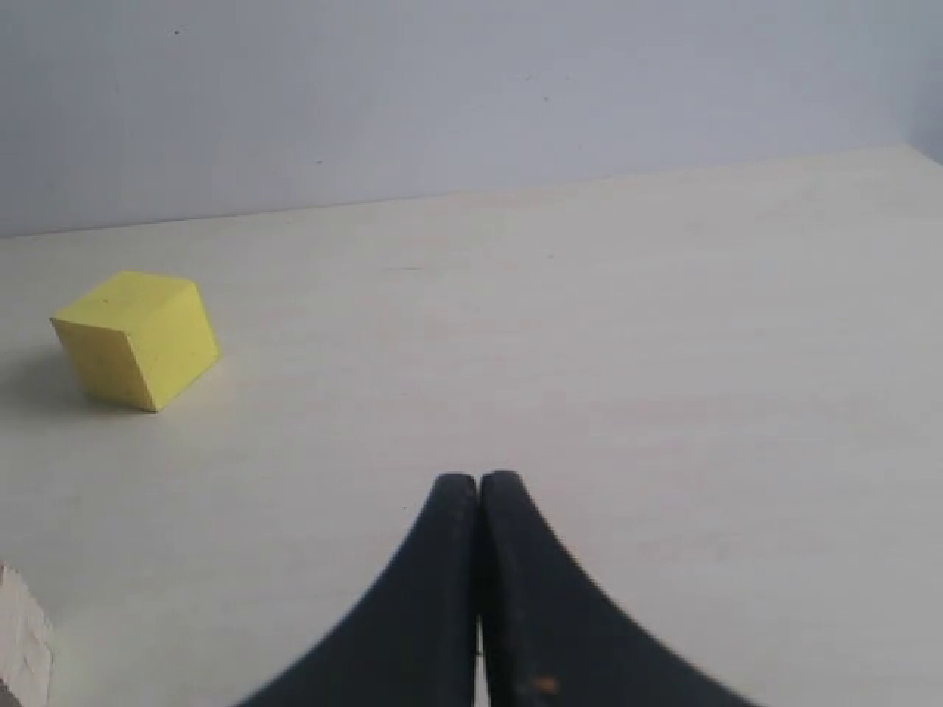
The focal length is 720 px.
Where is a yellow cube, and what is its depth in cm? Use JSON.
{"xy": [139, 339], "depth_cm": 42.3}
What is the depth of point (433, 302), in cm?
53.0
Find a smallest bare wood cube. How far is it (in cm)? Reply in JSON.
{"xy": [24, 626], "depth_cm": 29.4}
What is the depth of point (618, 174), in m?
0.688
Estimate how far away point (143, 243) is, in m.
0.655
